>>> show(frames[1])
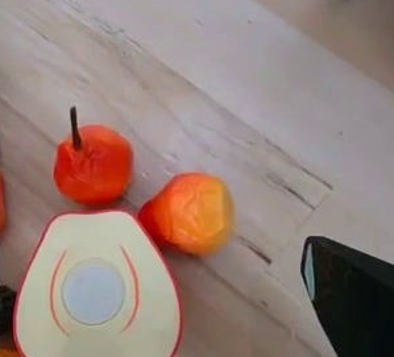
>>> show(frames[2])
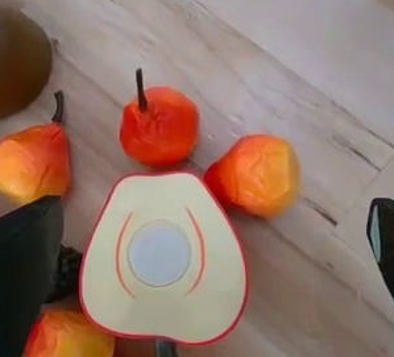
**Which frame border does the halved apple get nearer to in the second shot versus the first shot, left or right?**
Right.

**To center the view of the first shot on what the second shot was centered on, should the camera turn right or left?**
Left.

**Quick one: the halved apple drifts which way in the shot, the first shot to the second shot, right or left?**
Right.

